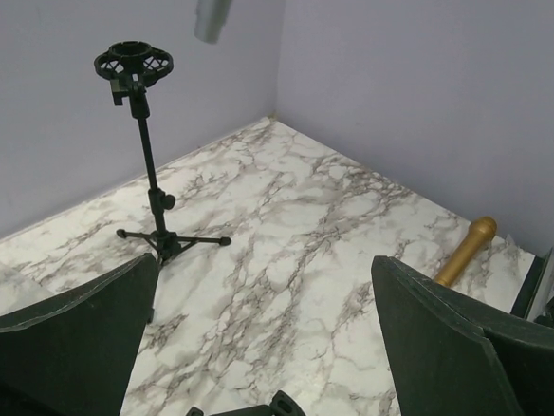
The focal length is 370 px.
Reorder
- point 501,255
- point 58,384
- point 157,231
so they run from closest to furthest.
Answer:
point 58,384 → point 157,231 → point 501,255

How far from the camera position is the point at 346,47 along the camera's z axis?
0.835 meters

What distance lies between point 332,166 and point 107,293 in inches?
31.81

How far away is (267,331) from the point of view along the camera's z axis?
21.41 inches

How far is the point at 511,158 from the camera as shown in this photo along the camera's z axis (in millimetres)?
715

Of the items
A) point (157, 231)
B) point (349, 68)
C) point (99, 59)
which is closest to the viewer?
point (99, 59)

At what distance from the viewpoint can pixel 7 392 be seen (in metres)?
0.069

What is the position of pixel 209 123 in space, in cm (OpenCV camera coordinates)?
(-16.0, -19.8, 88.6)

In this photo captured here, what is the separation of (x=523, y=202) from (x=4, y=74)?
923 mm

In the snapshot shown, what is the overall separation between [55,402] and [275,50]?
37.95 inches

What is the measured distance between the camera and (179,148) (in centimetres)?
85.2

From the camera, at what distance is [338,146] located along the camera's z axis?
977 mm

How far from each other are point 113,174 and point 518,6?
2.567ft

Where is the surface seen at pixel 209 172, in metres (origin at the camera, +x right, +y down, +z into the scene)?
(-0.149, -0.078, 0.825)

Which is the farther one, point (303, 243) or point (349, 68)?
point (349, 68)

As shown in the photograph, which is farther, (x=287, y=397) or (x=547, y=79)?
(x=547, y=79)

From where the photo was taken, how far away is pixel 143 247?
64.5 cm

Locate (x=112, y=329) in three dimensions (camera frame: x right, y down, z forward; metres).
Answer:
(-0.050, 0.036, 0.111)

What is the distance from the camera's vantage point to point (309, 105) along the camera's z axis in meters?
0.978

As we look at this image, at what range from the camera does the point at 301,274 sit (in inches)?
24.82

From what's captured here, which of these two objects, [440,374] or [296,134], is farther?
[296,134]

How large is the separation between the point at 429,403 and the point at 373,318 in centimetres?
51.3

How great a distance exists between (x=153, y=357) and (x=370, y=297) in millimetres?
345
